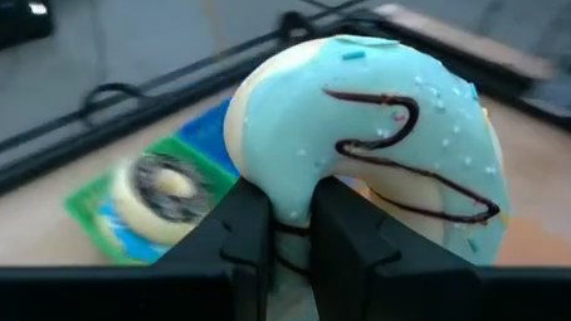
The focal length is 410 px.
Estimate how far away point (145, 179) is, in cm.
29.5
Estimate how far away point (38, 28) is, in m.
2.223
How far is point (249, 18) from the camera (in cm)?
261.4
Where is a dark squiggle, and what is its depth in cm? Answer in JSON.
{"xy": [381, 100], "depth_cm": 8.9}
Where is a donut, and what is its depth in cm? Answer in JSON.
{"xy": [354, 107], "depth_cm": 8.9}
